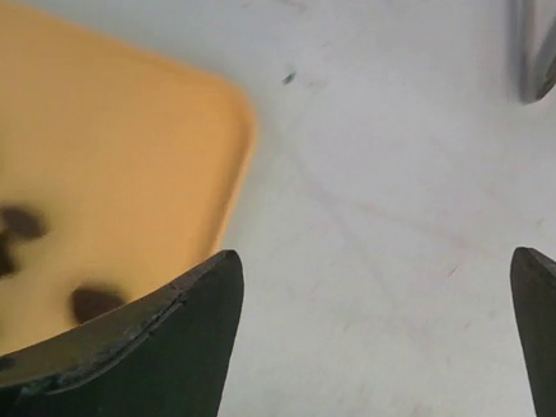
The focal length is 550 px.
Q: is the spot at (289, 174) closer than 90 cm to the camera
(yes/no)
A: Yes.
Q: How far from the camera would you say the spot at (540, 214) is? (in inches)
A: About 12.8 in.
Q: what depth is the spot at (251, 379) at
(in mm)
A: About 359 mm.
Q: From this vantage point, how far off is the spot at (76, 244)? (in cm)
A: About 37.0 cm.
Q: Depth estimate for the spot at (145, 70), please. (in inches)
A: About 14.1 in.
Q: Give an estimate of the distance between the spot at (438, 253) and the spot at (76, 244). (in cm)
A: About 22.6 cm.
